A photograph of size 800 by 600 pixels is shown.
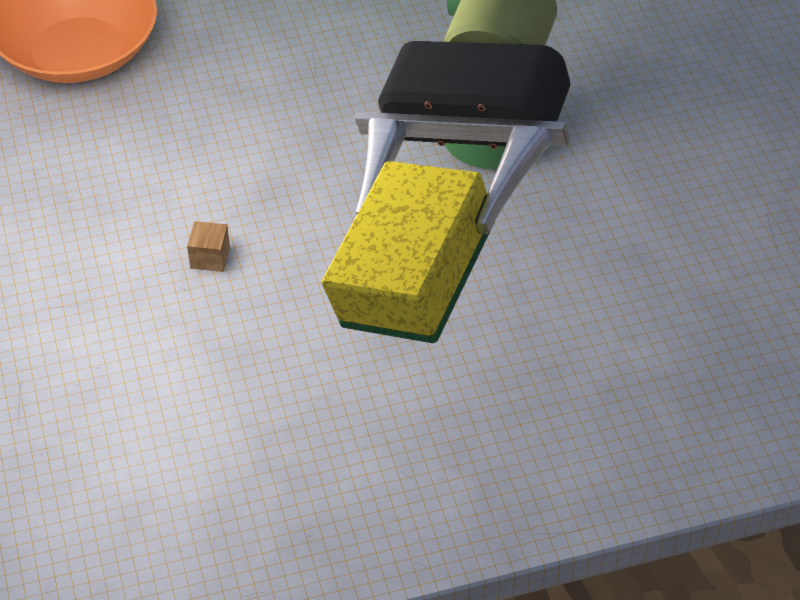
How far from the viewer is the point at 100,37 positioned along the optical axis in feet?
4.829

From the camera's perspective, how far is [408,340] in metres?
1.269

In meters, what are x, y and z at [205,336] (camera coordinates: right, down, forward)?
(-0.140, 0.026, 1.273)

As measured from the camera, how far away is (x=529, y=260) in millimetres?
1317

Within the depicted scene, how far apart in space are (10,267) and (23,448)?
167mm

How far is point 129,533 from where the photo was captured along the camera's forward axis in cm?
116.7

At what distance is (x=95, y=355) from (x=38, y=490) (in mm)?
118

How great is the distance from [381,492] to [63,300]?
11.34 inches

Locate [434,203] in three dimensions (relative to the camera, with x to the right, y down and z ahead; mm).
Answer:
(19, -54, 995)

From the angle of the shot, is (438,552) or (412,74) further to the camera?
(438,552)

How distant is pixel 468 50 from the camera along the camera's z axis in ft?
3.506

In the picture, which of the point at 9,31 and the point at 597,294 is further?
the point at 9,31

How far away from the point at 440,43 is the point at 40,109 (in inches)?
18.32

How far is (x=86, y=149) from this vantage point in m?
1.394

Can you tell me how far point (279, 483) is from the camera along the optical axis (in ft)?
3.908

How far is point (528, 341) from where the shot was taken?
1.267 metres

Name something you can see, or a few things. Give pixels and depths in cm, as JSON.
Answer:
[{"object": "block", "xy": [208, 246], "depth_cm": 129.4}]

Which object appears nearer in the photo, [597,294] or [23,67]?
[597,294]
